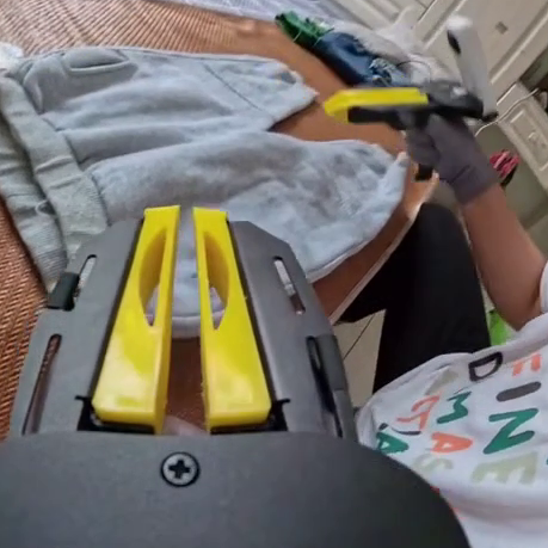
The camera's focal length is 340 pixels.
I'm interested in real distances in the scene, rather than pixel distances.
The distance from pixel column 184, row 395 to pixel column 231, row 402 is 24cm.
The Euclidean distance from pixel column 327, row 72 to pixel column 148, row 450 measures 119cm.
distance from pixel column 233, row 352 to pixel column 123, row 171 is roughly 28cm
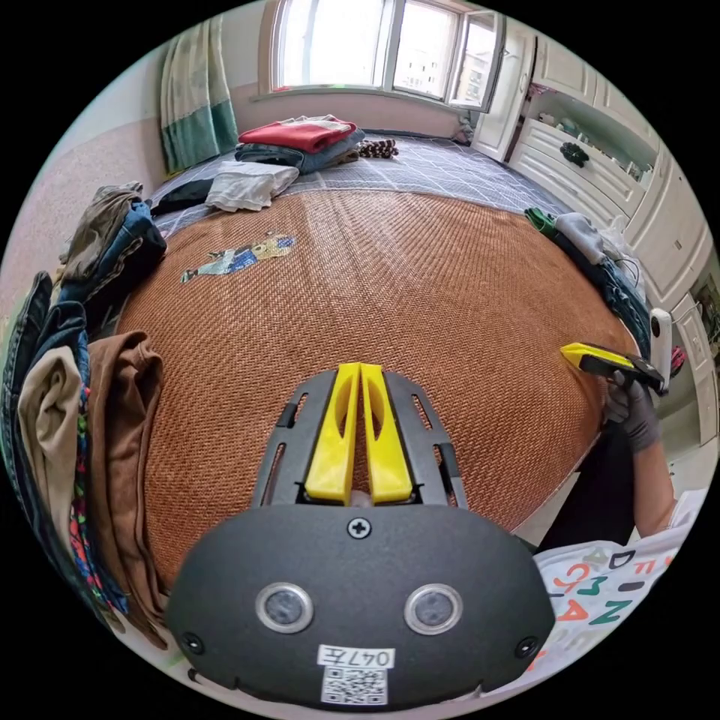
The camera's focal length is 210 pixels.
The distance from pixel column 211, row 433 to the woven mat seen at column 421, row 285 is 35cm.
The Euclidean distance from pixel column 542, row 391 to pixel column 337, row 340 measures 31cm.
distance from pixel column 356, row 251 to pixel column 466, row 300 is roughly 21cm
